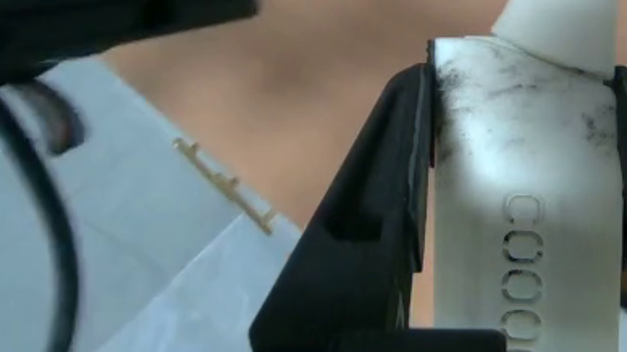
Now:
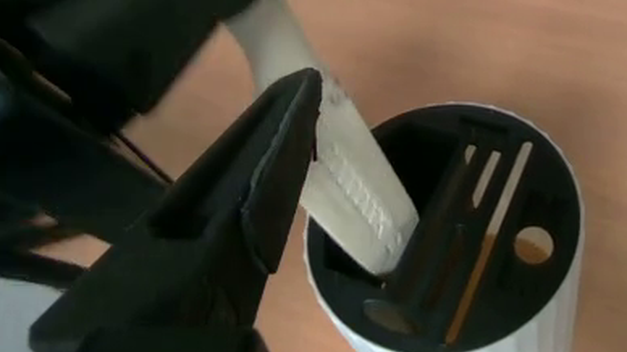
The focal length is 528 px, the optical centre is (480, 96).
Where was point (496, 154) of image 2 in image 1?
out of view
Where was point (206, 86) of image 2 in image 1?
[362, 9]
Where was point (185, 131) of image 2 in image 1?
[340, 49]
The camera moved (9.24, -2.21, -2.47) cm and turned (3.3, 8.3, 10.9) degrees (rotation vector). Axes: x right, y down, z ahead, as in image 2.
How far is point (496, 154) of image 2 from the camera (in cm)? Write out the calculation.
Same point in image 1: out of view, so can't triangulate
Estimated depth ≈ 31.0 cm
